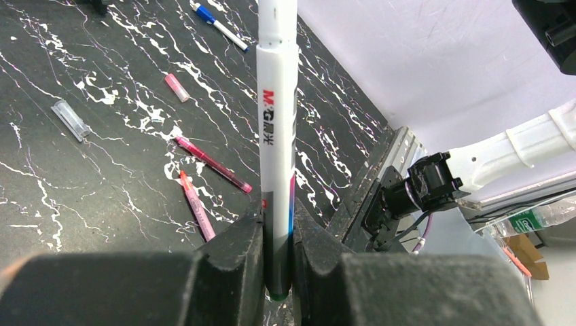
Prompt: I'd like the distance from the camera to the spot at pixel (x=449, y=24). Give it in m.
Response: About 0.609 m.

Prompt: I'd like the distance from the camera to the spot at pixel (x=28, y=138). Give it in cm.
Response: About 27.1 cm.

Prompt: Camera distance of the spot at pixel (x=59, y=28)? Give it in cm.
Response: About 33.6 cm.

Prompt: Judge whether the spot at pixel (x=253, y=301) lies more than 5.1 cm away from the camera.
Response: Yes.

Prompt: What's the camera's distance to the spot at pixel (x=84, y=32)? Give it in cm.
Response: About 35.2 cm.

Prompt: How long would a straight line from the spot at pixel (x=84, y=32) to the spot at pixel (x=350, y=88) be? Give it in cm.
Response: About 52.7 cm.

